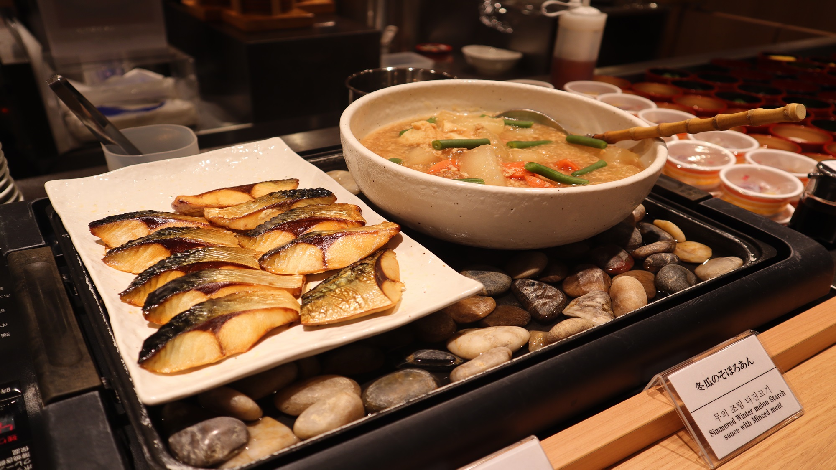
Let me know the depth of the large white ceramic bowl at pixel (485,200). -> approx. 58.8 cm
Distance of the menu sign holder at pixel (730,396) from the lens? -> approx. 57.2 cm
Who's farther from the camera here, the grilled mackerel piece at pixel (212,289) or the surface at (527,261)? -> the surface at (527,261)
Which of the two, the bamboo handled ladle or the plastic container at pixel (153,145), is further from the camera? -> the plastic container
